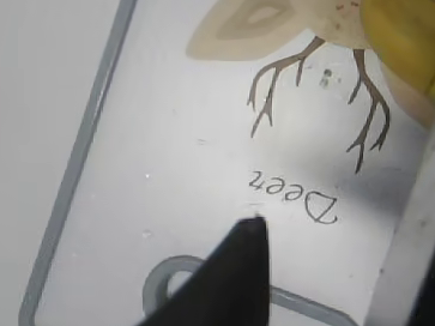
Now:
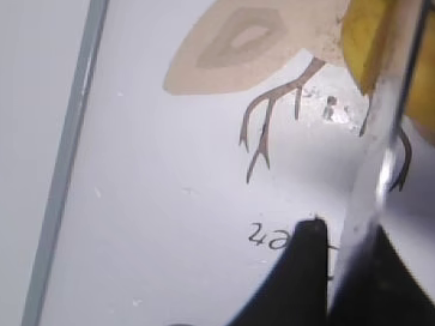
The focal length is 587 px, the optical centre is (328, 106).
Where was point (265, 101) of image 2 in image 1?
[272, 69]
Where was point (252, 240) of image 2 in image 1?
[252, 185]
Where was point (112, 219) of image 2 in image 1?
[130, 162]
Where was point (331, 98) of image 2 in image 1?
[327, 71]
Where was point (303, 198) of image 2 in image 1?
[298, 152]
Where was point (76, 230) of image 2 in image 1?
[97, 170]
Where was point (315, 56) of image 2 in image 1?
[317, 35]
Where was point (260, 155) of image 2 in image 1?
[265, 114]
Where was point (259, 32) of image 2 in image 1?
[271, 12]
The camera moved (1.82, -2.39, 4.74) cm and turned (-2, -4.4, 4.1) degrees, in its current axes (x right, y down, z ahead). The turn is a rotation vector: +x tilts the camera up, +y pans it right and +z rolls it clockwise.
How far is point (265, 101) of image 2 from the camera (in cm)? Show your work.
Same point in image 1: (272, 69)
Lens distortion: small
Corrected for the turn = (272, 69) rotated by (2, 4.4, -4.1) degrees = (314, 51)
Shift in y = 51 - 101 = -50 px
Pixels from centre = 51 - 106 = -55 px
Depth = (focal length * move down - pixels from centre * move ahead) / shift = (587 * (-2.39) - (-55) * 4.74) / (-50) = (-1402.93 - (-260.7)) / (-50) = -1142.23 / (-50) = 22.8 cm
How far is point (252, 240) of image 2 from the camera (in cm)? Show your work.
Same point in image 1: (252, 185)
Lens distortion: small
Corrected for the turn = (252, 185) rotated by (2, 4.4, -4.1) degrees = (303, 167)
Shift in y = 167 - 240 = -73 px
Pixels from centre = 167 - 106 = 61 px
Depth = (focal length * move down - pixels from centre * move ahead) / shift = (587 * (-2.39) - 61 * 4.74) / (-73) = (-1402.93 - 289.14) / (-73) = -1692.07 / (-73) = 23.2 cm
